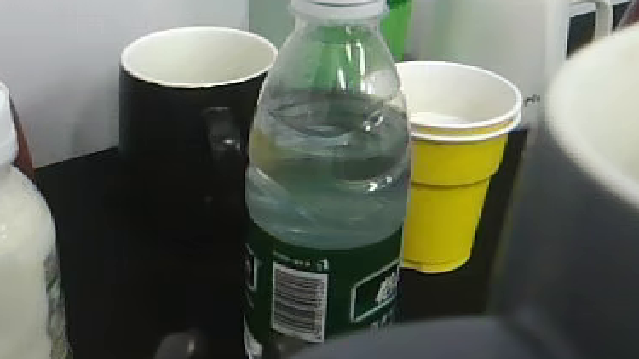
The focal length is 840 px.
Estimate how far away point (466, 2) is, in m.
0.517
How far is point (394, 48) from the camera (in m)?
0.495
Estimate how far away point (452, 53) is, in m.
0.542
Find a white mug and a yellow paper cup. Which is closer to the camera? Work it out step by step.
White mug: pixel (503, 11), depth ≈ 51.0 cm
Yellow paper cup: pixel (464, 109), depth ≈ 41.2 cm
Comparison: 41.2 < 51.0
Closer: yellow paper cup
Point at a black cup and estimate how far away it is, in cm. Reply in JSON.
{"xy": [191, 194], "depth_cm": 40.5}
